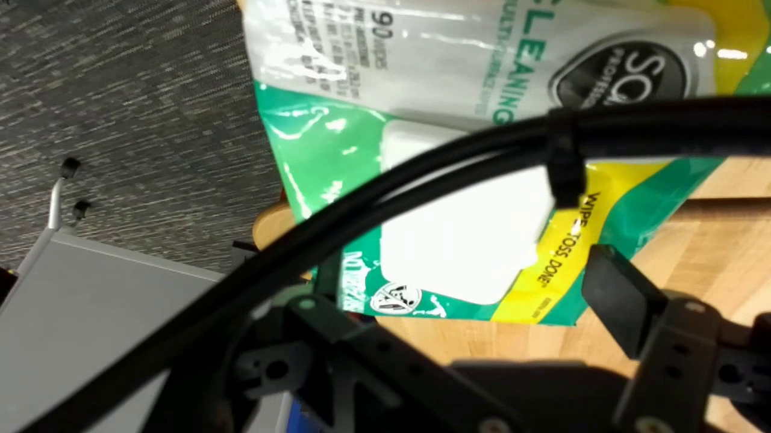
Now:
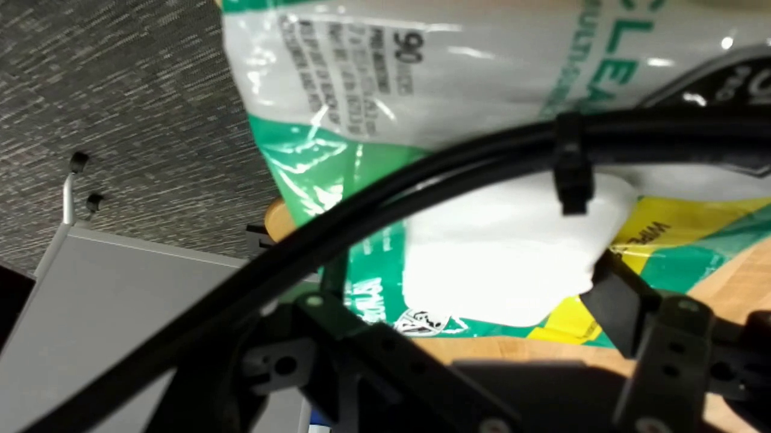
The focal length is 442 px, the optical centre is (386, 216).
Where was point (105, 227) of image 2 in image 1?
[90, 235]
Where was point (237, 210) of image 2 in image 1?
[224, 225]
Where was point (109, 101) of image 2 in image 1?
[107, 109]
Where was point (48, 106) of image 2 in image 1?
[45, 111]
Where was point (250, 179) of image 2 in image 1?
[240, 195]
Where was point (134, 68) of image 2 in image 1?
[135, 79]
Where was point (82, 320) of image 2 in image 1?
[56, 328]
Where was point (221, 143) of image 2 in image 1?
[215, 157]
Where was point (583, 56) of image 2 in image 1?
[507, 36]
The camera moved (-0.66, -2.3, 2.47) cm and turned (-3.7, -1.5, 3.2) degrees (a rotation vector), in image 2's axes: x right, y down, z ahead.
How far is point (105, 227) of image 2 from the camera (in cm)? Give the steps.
Match in image 1: (90, 235)
Lens distortion: small
Without the rotation = (90, 235) rotated by (3.7, 1.5, -3.2) degrees = (108, 222)
Parallax in y = 222 - 227 = -5 px, too small to triangulate
Depth by eye ~ 231.3 cm
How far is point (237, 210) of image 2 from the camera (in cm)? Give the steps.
Match in image 1: (224, 225)
Lens distortion: small
Without the rotation = (224, 225) rotated by (3.7, 1.5, -3.2) degrees = (237, 205)
Parallax in y = 205 - 210 = -5 px, too small to triangulate
Depth by eye ~ 206.1 cm
